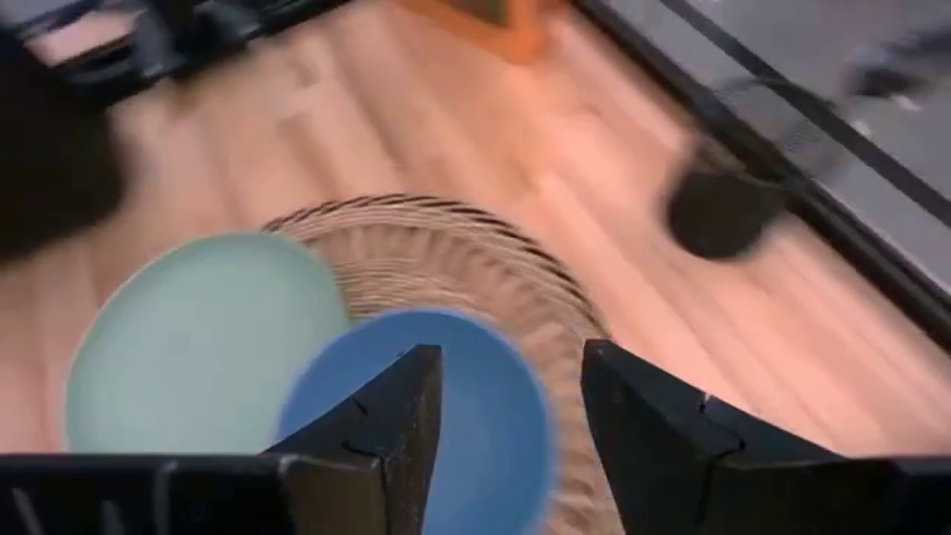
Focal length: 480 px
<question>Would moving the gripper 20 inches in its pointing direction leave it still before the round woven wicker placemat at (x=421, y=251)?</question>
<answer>no</answer>
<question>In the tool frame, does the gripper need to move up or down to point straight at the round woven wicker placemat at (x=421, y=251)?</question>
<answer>down</answer>
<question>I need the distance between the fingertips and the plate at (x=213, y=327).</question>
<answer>13.0 inches</answer>
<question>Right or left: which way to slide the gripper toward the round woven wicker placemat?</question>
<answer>left</answer>
